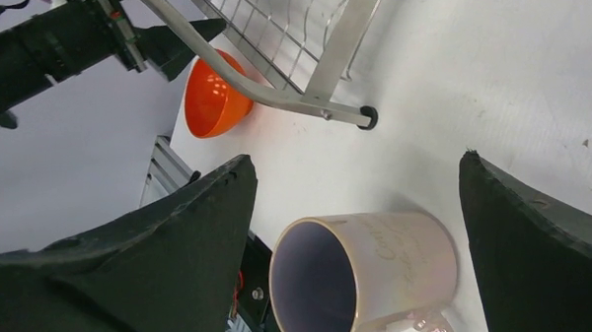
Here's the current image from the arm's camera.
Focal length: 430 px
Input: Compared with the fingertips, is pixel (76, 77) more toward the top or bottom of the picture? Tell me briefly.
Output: Pixel (76, 77) is nearer the top of the picture than the fingertips.
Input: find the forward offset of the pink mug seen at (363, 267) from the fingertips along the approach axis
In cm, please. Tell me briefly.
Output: Roughly 0.7 cm ahead of the tips.
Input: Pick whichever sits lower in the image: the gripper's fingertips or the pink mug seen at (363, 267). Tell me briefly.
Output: In the image, the pink mug seen at (363, 267) appears lower than the gripper's fingertips.
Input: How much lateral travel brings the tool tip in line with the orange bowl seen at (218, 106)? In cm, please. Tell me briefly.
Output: 18.4 cm to the left.
